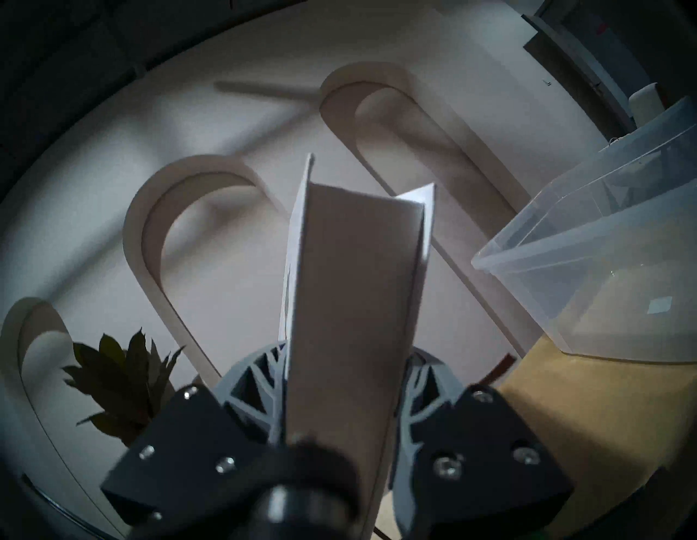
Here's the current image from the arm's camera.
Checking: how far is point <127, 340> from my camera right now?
110.7 centimeters.
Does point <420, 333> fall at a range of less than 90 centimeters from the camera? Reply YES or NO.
NO.
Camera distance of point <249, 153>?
138.0 centimeters.
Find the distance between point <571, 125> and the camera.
208.6 centimeters.
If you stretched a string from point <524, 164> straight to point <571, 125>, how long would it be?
128.1 centimeters.
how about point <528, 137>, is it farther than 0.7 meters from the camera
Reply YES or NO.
YES.
